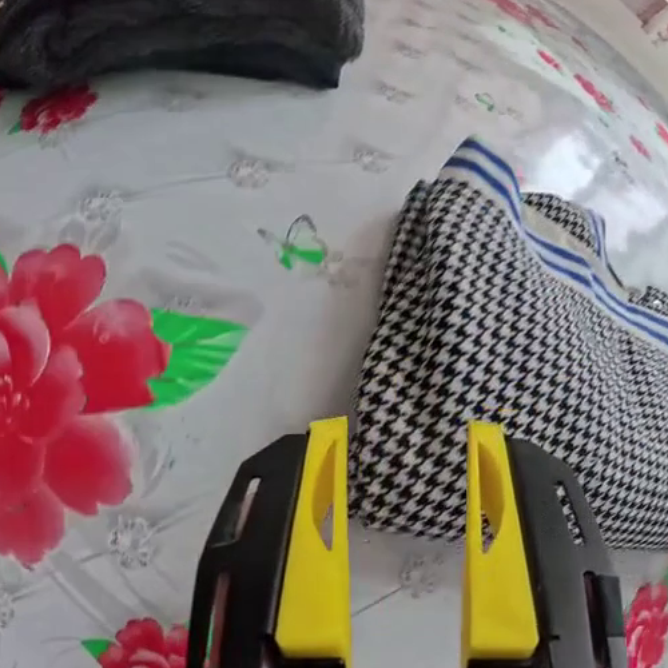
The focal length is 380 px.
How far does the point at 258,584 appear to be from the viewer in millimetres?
65

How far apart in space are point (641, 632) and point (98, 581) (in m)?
0.508

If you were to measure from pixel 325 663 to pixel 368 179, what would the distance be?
340mm

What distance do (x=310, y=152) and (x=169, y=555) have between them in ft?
1.038

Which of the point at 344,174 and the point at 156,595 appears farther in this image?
the point at 344,174

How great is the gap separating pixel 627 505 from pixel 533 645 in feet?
0.775

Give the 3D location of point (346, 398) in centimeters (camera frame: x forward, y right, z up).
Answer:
(24.3, 0.8, -4.1)

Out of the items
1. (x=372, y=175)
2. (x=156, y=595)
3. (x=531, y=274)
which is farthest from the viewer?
(x=372, y=175)

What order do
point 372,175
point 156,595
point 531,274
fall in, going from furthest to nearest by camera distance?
point 372,175, point 531,274, point 156,595

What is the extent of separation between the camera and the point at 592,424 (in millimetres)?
199

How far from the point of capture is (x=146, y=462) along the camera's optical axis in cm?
19.6

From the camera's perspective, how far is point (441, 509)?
0.177 m

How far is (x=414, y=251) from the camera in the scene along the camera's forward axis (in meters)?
0.253

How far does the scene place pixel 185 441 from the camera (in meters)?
0.207

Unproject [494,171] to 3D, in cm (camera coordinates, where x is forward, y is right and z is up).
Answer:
(26.4, 11.6, 13.1)

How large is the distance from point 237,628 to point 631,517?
28.5 centimetres

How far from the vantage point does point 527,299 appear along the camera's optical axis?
0.736 feet

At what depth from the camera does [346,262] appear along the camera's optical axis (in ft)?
0.936

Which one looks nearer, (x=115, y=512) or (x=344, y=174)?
(x=115, y=512)

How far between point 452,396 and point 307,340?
0.105 metres

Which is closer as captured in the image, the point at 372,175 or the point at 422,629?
the point at 422,629

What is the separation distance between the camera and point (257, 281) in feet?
0.848

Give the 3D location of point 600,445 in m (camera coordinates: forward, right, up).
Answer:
(0.195, 0.173, -0.067)
